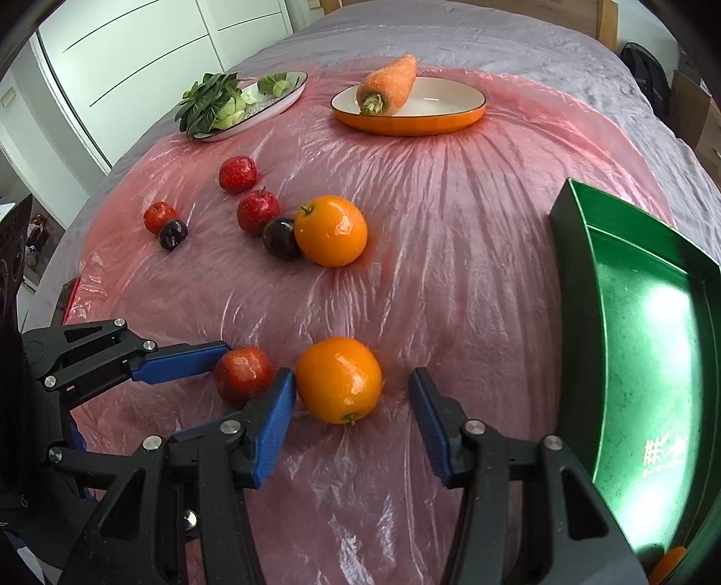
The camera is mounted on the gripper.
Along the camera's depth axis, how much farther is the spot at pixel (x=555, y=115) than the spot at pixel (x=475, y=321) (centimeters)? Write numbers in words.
Six centimetres.
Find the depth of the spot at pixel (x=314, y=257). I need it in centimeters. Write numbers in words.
Fifteen centimetres.
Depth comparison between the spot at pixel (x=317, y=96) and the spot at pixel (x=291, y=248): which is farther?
The spot at pixel (x=317, y=96).
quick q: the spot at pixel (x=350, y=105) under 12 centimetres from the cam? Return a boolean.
False
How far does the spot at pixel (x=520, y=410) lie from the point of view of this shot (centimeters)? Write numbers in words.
Ten centimetres.
